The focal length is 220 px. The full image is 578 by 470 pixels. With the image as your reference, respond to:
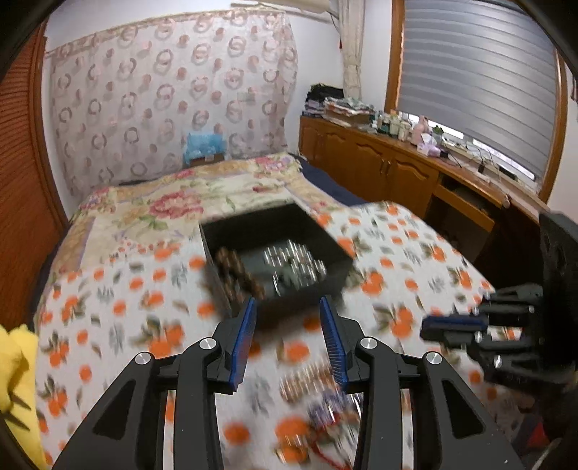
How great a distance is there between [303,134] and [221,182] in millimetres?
1337

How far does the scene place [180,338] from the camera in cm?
18.9

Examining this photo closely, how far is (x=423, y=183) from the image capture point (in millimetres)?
1127

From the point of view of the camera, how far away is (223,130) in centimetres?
175.9

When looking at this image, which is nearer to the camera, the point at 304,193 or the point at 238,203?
the point at 238,203

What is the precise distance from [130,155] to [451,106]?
2.61 metres

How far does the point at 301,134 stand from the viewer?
6.890 ft

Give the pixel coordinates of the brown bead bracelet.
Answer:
[236, 272]

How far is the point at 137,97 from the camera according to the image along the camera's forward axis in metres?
1.18

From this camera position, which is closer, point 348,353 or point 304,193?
point 348,353

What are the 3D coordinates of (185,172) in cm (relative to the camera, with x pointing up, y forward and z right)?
(43.7, 117.5, -61.5)

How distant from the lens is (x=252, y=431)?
131 mm

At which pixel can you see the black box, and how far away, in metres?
(336,249), 0.233 metres

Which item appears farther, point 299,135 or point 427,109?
point 299,135

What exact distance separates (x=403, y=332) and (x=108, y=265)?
0.40 meters

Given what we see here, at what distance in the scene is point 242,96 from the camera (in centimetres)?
163.0

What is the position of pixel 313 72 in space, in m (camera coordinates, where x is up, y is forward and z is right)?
(1.736, 1.721, 0.240)

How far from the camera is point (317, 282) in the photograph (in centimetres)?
19.6

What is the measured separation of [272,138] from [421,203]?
148.0 cm
